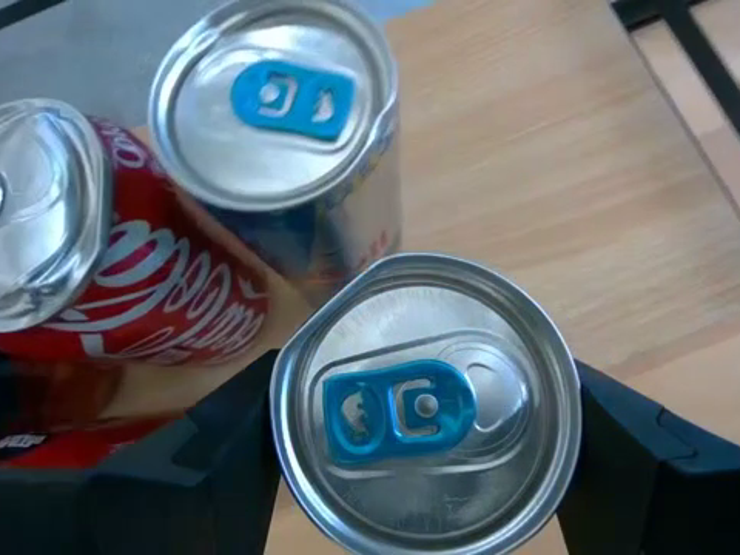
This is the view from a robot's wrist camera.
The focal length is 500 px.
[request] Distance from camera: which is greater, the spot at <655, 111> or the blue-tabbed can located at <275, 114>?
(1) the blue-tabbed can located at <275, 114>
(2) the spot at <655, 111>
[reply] 2
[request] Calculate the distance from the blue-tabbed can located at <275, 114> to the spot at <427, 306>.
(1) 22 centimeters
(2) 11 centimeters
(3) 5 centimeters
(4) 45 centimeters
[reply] 3
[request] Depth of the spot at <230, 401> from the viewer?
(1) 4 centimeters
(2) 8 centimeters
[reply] 2
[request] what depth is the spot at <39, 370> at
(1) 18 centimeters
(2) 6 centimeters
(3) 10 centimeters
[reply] 1
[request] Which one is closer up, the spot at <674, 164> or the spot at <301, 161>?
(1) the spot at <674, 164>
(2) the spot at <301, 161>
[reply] 2
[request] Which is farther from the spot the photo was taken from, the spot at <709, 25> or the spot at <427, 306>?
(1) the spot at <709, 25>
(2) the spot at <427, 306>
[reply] 1
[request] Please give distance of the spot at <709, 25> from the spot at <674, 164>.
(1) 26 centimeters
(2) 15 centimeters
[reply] 1
